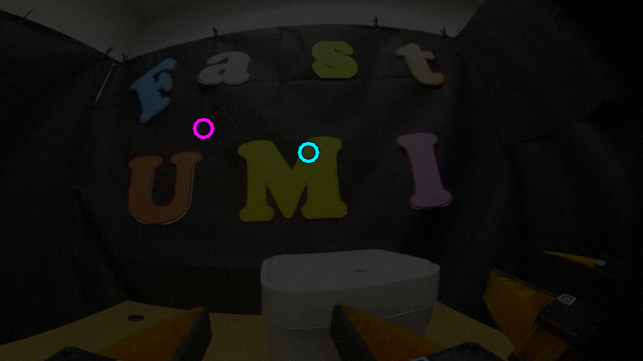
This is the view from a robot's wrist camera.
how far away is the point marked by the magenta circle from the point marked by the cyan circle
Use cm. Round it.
From the point marked by the cyan circle to the point marked by the magenta circle it is 39 centimetres.
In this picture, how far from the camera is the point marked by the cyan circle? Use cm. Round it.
The point marked by the cyan circle appears at a camera distance of 82 centimetres.
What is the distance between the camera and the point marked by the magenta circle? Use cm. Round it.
The range from the camera to the point marked by the magenta circle is 82 centimetres.
